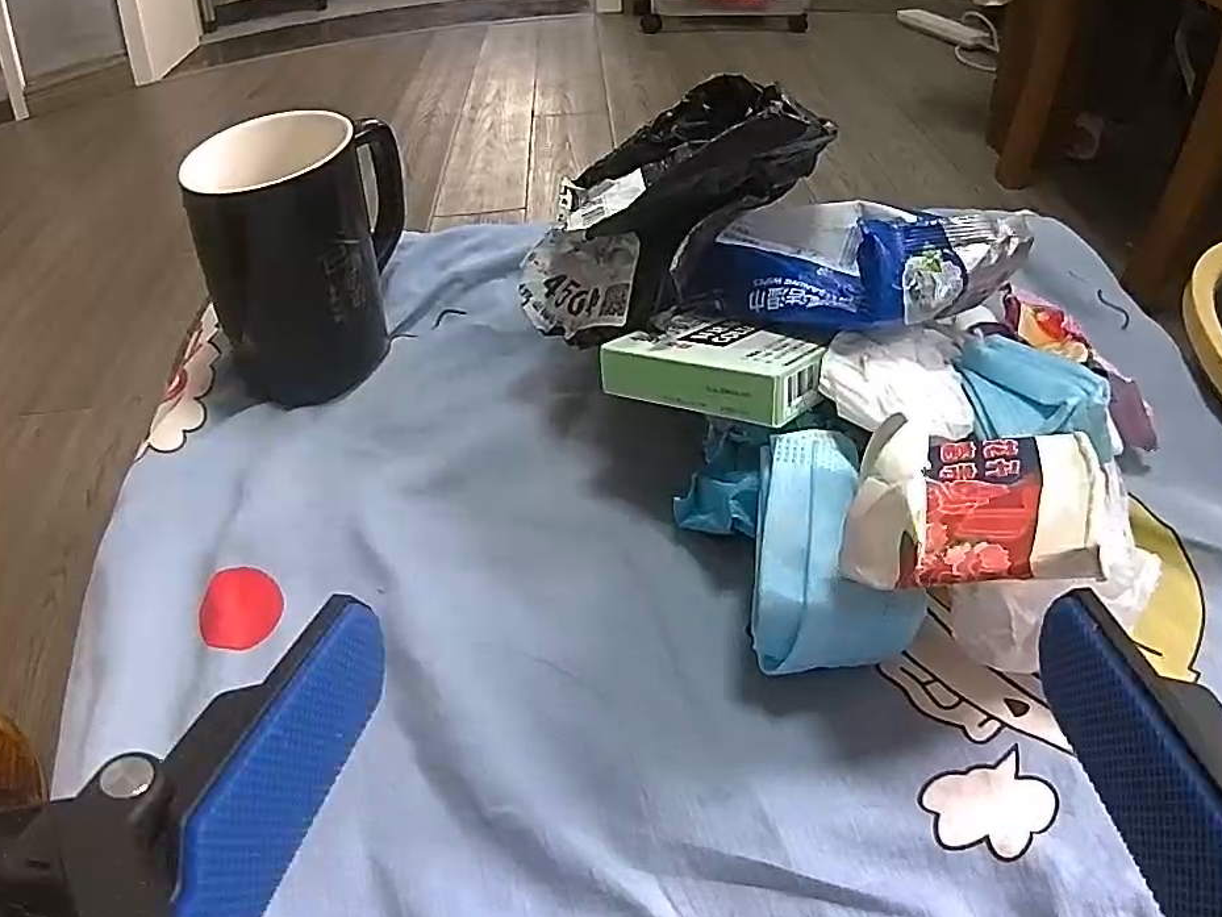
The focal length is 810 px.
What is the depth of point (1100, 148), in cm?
119.0
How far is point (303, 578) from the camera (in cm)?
26.4
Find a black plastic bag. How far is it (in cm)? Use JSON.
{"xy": [712, 154], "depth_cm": 28.8}
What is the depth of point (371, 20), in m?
1.695
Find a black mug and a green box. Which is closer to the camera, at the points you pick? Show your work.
Black mug: pixel (297, 259), depth ≈ 29.5 cm
Green box: pixel (712, 371), depth ≈ 26.3 cm
Depths: 26.3 < 29.5
Closer: green box
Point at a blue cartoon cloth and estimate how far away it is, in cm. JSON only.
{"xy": [488, 575], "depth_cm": 27.6}
